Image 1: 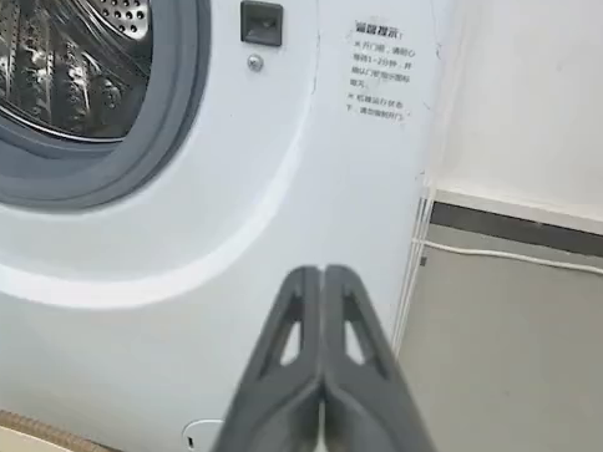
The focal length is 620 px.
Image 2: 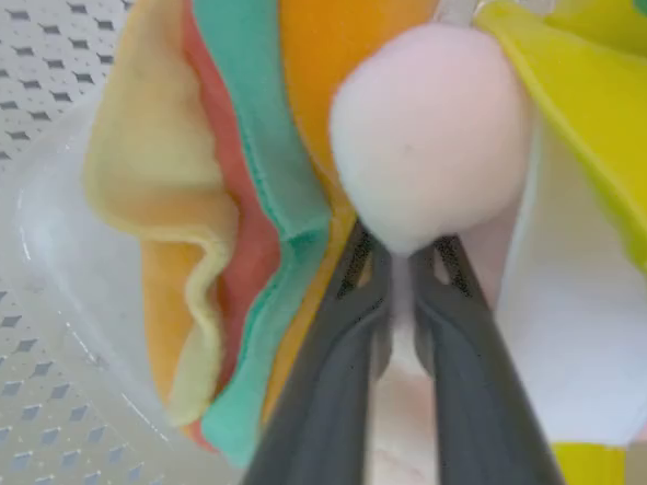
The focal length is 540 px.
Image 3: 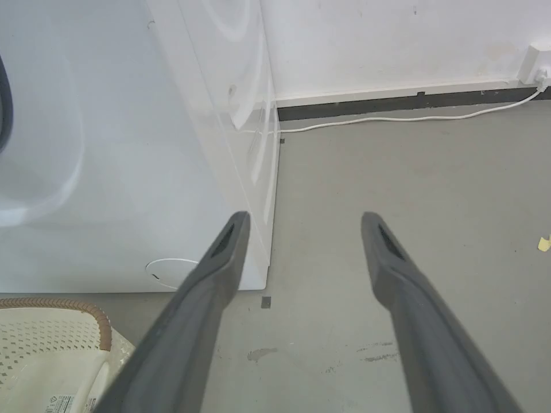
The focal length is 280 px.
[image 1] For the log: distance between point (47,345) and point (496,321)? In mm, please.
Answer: 564 millimeters.
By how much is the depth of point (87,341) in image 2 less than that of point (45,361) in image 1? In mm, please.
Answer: 278 millimeters.
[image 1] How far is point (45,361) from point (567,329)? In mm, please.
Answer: 643 millimeters.
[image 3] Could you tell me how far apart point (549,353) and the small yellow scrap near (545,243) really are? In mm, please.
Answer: 200 millimeters.
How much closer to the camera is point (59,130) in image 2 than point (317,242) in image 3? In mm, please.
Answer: 284 millimeters.
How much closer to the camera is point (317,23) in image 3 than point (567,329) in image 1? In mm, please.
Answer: 178 millimeters.
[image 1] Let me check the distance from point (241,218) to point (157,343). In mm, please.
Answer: 146 millimeters.
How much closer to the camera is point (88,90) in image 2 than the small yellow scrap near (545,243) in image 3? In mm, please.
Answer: 203 millimeters.
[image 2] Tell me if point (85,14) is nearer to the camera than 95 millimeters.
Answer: No.
